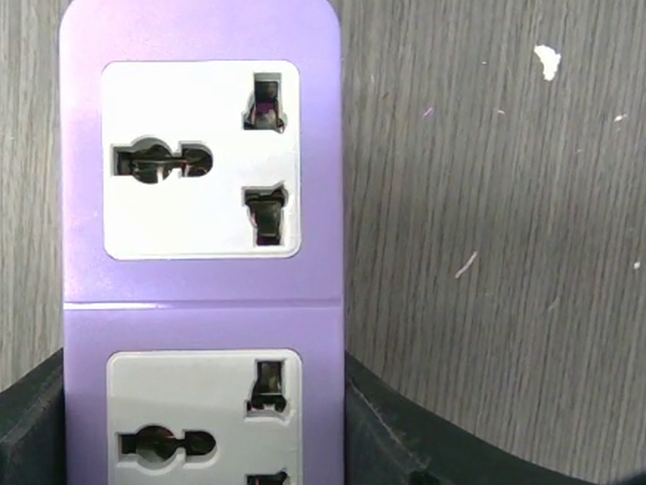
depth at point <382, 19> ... 20.3 centimetres
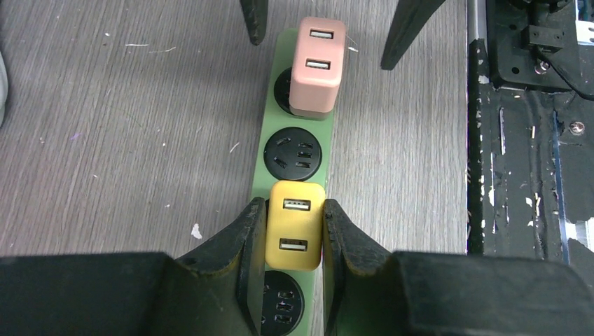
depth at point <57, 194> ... 20.6 centimetres
